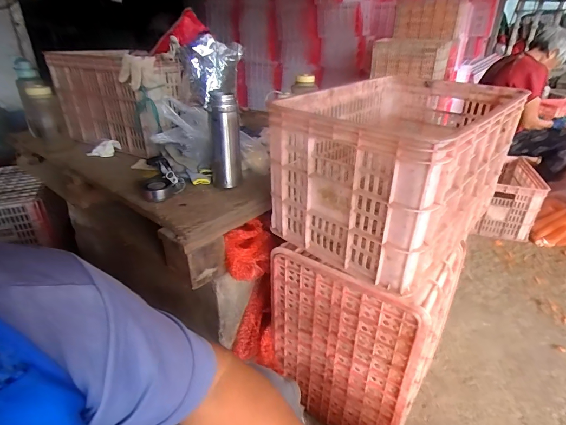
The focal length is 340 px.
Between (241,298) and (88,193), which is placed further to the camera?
(88,193)

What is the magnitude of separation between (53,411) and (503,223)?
1.850 metres

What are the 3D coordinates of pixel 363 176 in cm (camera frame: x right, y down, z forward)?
(12.9, -5.7, 54.5)

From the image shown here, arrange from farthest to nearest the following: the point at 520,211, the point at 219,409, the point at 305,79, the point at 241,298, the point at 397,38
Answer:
the point at 397,38 > the point at 520,211 > the point at 305,79 > the point at 241,298 > the point at 219,409

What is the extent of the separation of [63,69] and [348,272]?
103.4 cm

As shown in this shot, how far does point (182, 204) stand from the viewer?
779 mm

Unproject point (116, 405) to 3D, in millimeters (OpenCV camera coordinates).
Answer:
(-123, 142, 251)

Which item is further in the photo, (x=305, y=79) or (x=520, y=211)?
(x=520, y=211)

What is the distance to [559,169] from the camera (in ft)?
6.097

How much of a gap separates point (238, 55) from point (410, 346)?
35.50 inches

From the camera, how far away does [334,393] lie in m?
0.819

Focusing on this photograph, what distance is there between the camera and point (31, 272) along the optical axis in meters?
0.203

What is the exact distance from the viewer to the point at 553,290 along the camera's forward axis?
1330 mm

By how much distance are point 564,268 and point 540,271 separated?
0.314ft

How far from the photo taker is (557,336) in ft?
3.687

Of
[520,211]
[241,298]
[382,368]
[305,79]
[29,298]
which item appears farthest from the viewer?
[520,211]

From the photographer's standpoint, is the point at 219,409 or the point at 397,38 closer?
the point at 219,409

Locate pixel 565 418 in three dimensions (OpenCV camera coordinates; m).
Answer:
(0.741, 0.540, 0.893)

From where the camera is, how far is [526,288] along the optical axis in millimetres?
1361

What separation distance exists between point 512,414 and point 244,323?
0.760 metres

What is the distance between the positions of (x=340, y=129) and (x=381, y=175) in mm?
96

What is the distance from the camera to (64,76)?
1.046 m

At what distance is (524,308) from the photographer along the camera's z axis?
1252mm
